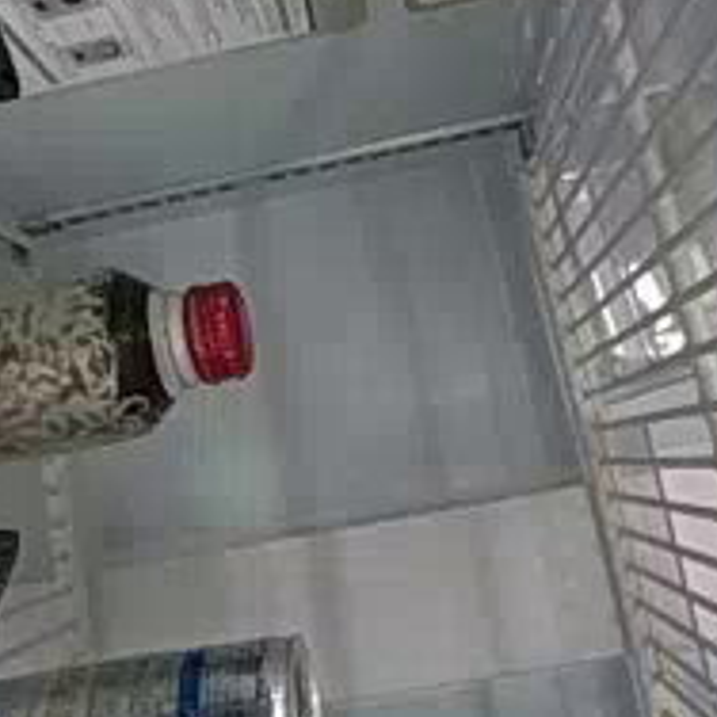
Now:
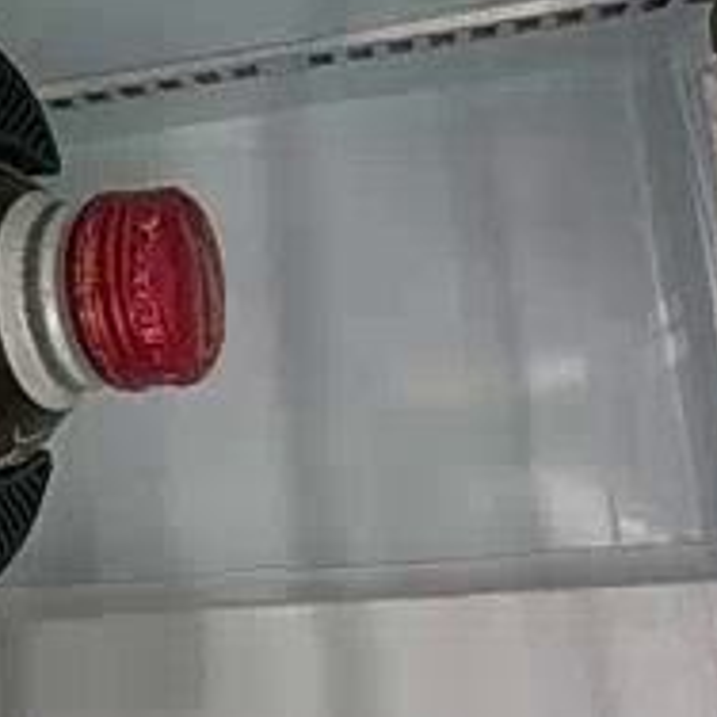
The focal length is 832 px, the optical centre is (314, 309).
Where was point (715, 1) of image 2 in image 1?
[519, 129]
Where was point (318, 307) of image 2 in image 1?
[285, 338]
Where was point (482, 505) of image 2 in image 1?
[404, 460]
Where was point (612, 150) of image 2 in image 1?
[469, 222]
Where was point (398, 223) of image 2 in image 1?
[334, 278]
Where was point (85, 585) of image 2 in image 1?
[138, 544]
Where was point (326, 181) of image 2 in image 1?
[283, 253]
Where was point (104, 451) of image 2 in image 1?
[144, 450]
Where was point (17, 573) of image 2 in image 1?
[88, 541]
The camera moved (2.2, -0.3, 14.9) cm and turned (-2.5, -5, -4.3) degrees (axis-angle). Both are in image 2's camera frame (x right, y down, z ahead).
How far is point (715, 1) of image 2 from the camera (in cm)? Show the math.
In image 1: (519, 129)
Lens distortion: small
With the camera's turn undone = (519, 129) rotated by (2.5, 5, 4.3) degrees = (615, 105)
Shift in y = 105 - 1 = 104 px
Pixels from centre = 105 - 309 = -204 px
Depth = (focal length × move down - pixels from centre × move ahead) / shift = (832 × (-0.3) - (-204) × 14.9) / 104 = (-249.6 - (-3039.6)) / 104 = 2790 / 104 = 26.8 cm
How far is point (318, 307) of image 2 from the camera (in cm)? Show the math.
In image 1: (285, 338)
Lens distortion: small
With the camera's turn undone = (285, 338) rotated by (2.5, 5, 4.3) degrees = (357, 302)
Shift in x = 357 - 318 = 39 px
Pixels from centre = 357 - 314 = 43 px
Depth = (focal length × move right - pixels from centre × move ahead) / shift = (832 × 2.2 - 43 × 14.9) / 39 = (1830.4 - 640.7) / 39 = 1189.7 / 39 = 30.5 cm
